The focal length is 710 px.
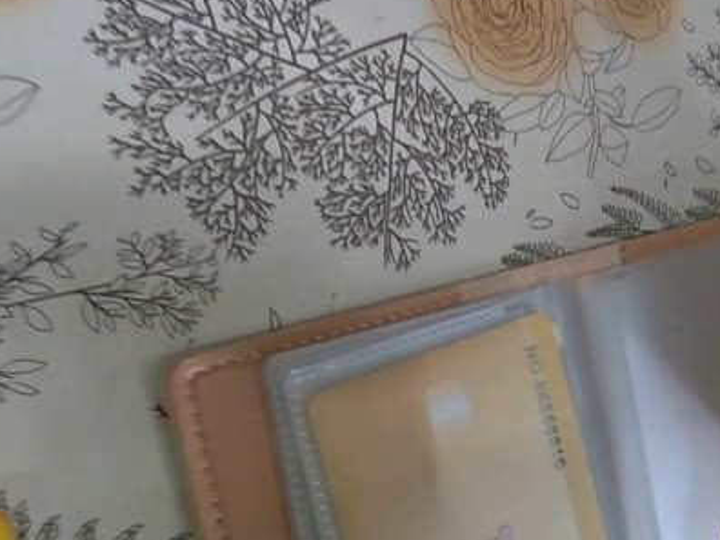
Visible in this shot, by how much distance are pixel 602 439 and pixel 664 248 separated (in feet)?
0.161

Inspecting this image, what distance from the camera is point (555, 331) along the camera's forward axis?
0.492 ft

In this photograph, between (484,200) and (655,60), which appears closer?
(484,200)

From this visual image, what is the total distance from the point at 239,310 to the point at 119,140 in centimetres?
3.5

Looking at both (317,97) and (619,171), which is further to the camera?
(619,171)

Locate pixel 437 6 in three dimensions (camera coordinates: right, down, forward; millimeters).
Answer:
(16, -55, 149)

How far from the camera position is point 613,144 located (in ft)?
0.552

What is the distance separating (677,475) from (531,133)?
83 mm

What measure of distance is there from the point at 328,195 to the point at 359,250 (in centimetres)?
1.2

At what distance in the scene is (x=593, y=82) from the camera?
16.7cm

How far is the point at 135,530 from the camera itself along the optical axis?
0.369 feet

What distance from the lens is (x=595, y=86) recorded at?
0.550ft

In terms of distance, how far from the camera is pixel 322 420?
0.125 meters

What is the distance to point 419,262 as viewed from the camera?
14.1 centimetres

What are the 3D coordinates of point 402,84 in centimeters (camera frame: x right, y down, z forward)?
(0.9, -3.7, 14.4)

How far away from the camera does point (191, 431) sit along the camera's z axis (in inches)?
4.63

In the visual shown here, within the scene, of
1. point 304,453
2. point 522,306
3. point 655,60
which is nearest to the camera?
point 304,453

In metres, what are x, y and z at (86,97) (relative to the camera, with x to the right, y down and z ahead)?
(-0.045, -0.028, 0.116)

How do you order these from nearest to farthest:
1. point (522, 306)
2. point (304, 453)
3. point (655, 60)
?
point (304, 453) → point (522, 306) → point (655, 60)

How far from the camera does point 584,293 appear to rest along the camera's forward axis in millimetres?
156

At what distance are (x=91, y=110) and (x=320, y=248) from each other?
4.6cm

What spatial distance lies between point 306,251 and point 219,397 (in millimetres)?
31

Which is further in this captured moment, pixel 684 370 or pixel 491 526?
pixel 684 370
